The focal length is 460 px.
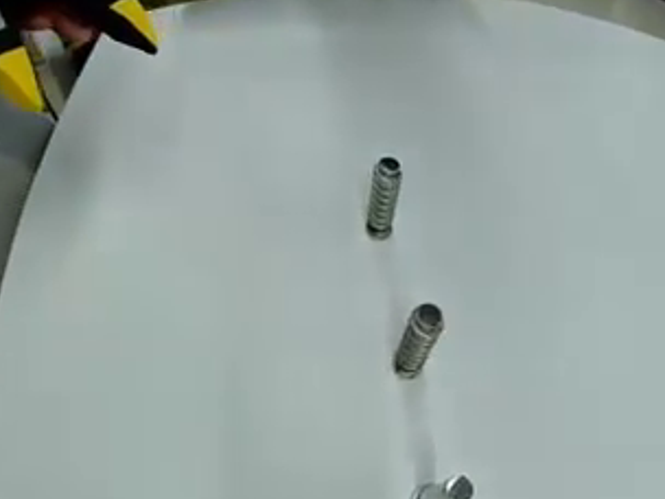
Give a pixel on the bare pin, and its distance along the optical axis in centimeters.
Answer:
[442,495], 15.8 centimeters

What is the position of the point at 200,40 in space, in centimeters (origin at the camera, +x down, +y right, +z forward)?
(-23.4, -13.5, 45.5)

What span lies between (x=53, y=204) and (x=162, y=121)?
113 millimetres

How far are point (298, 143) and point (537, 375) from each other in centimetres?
23.0

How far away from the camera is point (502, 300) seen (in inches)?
10.57

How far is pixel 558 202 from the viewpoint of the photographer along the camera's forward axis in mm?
322

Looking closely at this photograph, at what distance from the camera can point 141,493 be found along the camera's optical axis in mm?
197

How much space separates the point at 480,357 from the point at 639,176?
0.26 m

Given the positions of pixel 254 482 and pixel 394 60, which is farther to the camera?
pixel 394 60

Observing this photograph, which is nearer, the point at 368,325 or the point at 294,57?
the point at 368,325

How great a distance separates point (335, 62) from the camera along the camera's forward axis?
418 millimetres

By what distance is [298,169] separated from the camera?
12.90 inches

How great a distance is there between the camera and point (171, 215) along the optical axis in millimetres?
303

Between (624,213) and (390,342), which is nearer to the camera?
(390,342)

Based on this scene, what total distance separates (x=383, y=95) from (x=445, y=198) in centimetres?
12.5

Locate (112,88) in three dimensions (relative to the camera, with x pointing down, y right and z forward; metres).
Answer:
(-0.172, -0.210, 0.409)

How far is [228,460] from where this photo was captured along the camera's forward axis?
0.686ft

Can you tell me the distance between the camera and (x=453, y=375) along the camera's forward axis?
0.786 feet
